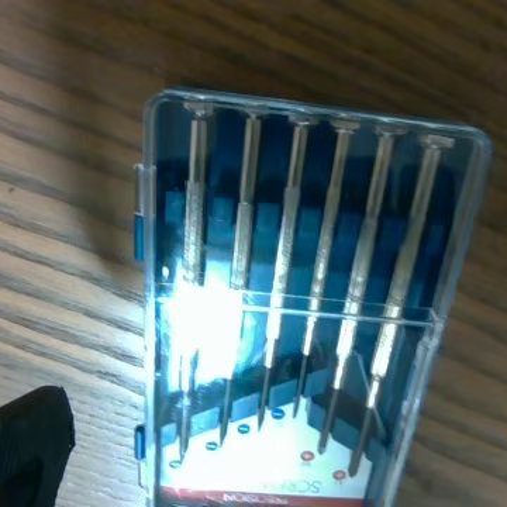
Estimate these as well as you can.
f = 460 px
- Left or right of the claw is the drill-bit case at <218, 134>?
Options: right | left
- left
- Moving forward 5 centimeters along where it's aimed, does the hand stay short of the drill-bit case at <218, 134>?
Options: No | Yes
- No
